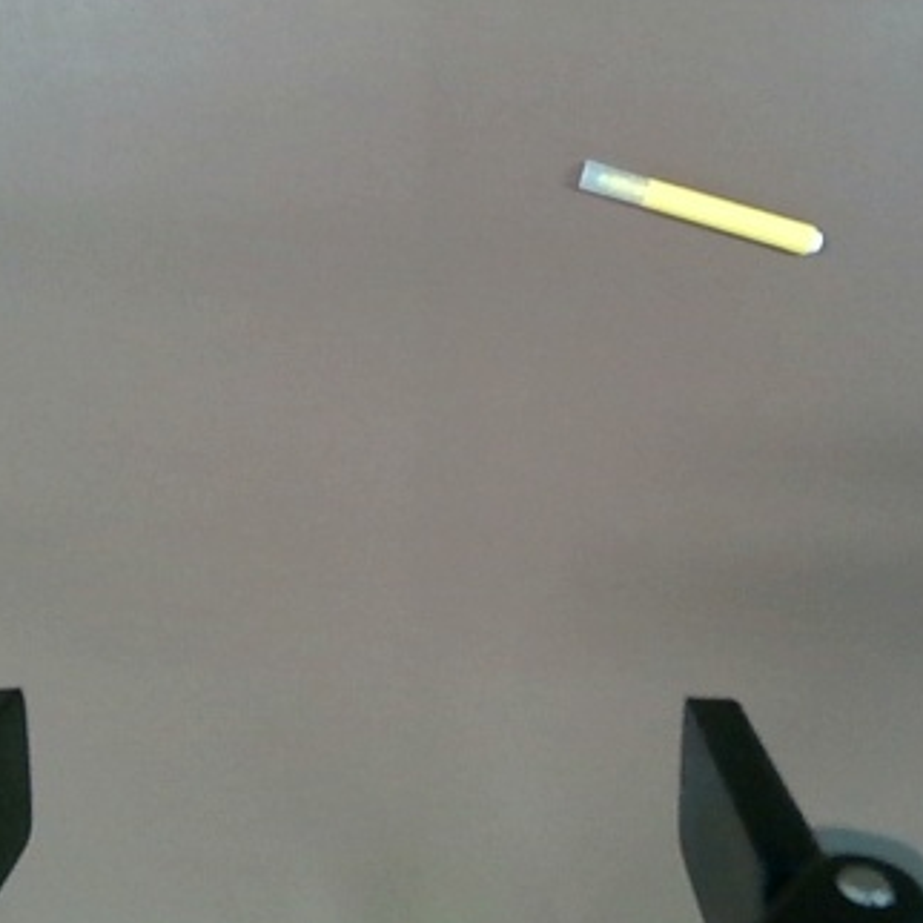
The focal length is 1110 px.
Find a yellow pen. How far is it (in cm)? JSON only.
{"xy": [703, 213], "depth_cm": 59.3}
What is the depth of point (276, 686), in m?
0.649
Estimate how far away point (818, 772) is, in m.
0.642
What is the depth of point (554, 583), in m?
0.631
